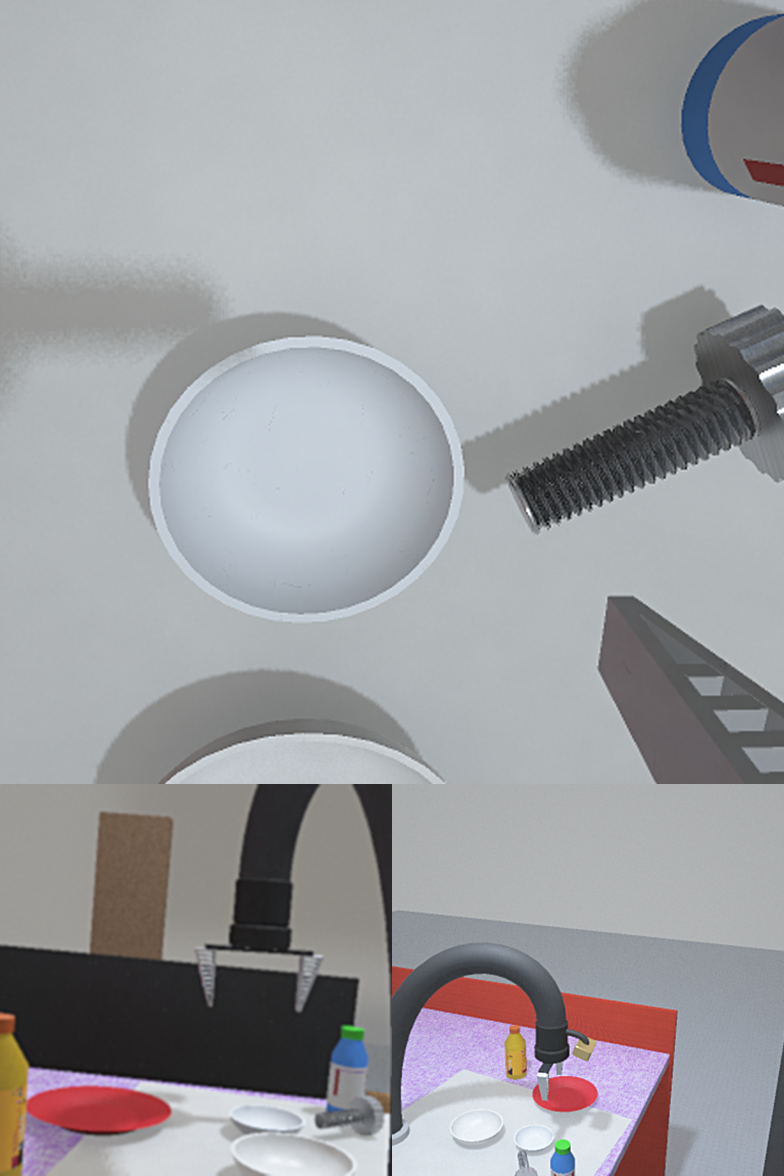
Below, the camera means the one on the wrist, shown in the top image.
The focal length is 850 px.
farther of the point at 576,738 and the bowl near 306,479: The point at 576,738.
farther of the point at 560,406 and the point at 87,246: The point at 560,406.
farther of the point at 181,530 and the point at 159,705: The point at 159,705.
